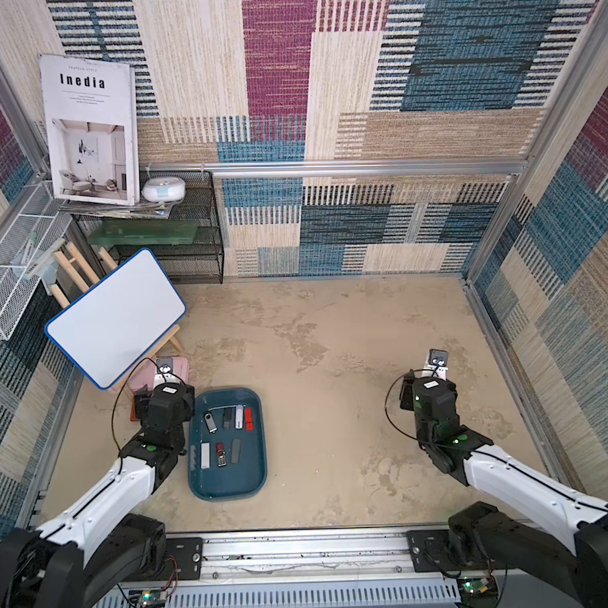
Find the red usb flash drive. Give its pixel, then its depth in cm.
(250, 425), 91.0 cm
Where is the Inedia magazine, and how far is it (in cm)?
(91, 115), 77.7 cm
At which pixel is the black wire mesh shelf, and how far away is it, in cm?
(188, 247), 117.1 cm
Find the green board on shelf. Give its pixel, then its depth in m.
(110, 231), 1.012 m
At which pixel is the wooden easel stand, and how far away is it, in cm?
(77, 279), 82.5 cm
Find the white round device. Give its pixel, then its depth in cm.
(159, 188), 88.4 cm
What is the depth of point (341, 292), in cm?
120.3
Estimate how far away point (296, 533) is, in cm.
78.5
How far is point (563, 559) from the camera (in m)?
0.50
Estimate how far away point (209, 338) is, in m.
1.09
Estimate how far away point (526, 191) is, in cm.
99.9
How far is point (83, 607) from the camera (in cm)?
48.5
